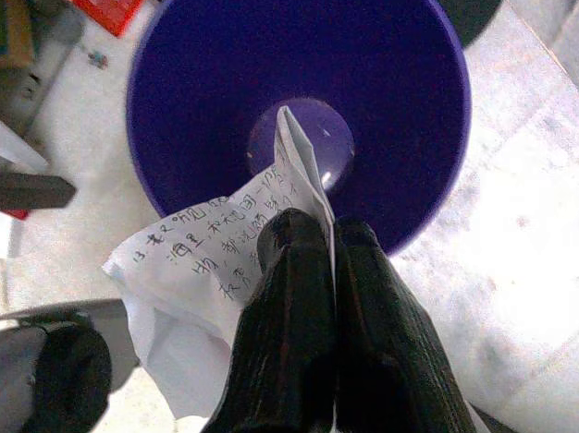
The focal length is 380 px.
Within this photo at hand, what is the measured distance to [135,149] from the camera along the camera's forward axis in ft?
0.975

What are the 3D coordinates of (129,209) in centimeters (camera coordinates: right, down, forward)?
(-26.8, -1.2, 62.8)

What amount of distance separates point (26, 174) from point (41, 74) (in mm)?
182

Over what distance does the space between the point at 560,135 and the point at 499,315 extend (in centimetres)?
30.1

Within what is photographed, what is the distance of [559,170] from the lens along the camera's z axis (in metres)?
0.590

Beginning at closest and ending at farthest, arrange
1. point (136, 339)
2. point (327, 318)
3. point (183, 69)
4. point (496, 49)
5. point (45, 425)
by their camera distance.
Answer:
point (327, 318) → point (136, 339) → point (45, 425) → point (183, 69) → point (496, 49)

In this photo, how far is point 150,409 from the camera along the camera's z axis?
65.8 cm

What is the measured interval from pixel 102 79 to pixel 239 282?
2.072ft

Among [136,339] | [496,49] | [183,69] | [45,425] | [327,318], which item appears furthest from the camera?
[496,49]

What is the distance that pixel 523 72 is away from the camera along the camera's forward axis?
578 millimetres

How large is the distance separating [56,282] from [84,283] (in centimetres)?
4.9

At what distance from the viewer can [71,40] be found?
0.607 metres

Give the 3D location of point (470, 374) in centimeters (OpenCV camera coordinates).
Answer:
(30.2, 26.5, 63.1)

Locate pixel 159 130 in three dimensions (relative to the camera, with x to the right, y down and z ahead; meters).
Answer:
(-0.116, -0.077, 0.334)

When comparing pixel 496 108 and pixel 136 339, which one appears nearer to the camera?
pixel 136 339

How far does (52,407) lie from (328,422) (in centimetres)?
28.0

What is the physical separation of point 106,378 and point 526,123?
0.653 m

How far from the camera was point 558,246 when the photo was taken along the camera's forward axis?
0.602m

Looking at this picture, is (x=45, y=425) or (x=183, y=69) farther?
(x=183, y=69)

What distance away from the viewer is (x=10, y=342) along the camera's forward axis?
0.874 ft

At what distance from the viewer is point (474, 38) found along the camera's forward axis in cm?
55.9

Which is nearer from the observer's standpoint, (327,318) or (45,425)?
(327,318)

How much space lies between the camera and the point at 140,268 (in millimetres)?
97
